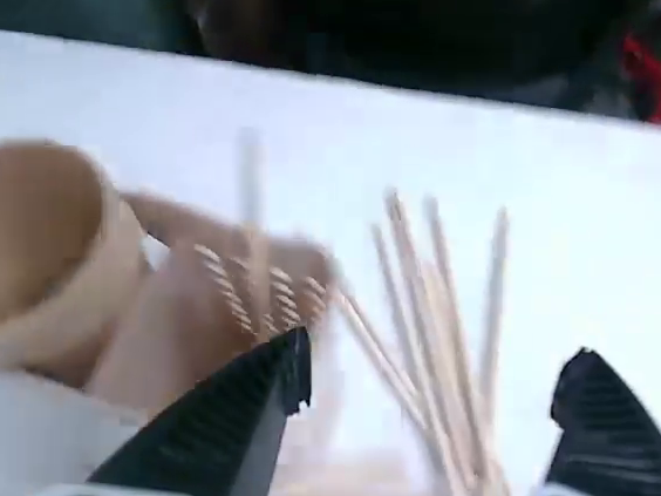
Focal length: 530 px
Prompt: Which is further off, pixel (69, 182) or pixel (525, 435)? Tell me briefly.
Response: pixel (525, 435)

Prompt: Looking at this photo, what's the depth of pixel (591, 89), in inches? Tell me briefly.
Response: That's 27.2 inches.

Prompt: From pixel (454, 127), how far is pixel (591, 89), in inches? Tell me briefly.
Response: It's about 15.4 inches.

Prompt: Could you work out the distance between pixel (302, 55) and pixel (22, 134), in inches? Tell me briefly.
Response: Around 16.3 inches.

